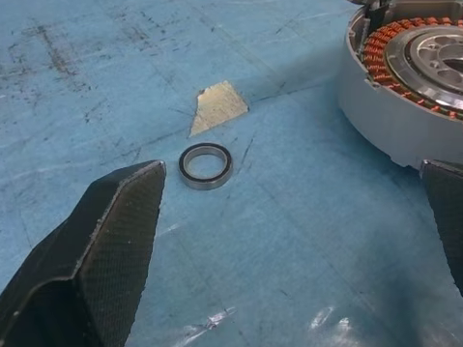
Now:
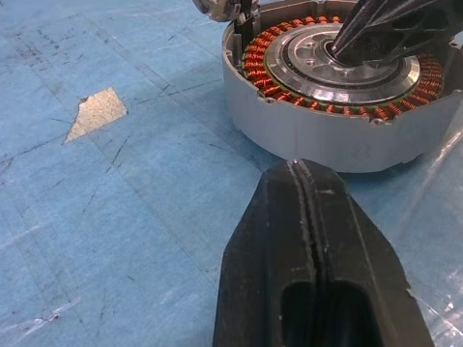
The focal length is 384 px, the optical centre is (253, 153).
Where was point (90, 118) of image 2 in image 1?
[211, 112]
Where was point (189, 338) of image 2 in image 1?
out of view
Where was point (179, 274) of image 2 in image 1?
[332, 293]
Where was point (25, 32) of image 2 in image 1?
[129, 13]
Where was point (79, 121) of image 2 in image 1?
[200, 114]
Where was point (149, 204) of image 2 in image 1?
[288, 213]
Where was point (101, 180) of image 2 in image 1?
[235, 181]
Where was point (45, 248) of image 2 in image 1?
[190, 250]
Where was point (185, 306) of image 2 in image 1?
[344, 329]
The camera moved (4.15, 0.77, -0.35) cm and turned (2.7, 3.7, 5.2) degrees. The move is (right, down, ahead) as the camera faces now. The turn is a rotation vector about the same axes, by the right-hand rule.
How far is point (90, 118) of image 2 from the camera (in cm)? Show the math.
In image 1: (211, 112)
Lens distortion: small
Corrected for the turn = (211, 112) rotated by (-2.7, -3.7, -5.2) degrees = (183, 135)
Disparity in x = 183 - 90 = 93 px
Pixels from centre = 183 - 253 = -70 px
Depth = (focal length * move right - pixels from centre * move ahead) / disparity = (384 * 4.15 - (-70) * (-0.35)) / 93 = (1593.6 - 24.5) / 93 = 1569.1 / 93 = 16.9 cm
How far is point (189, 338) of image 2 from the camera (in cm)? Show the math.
In image 1: out of view, so can't triangulate
Estimated depth: about 10.0 cm
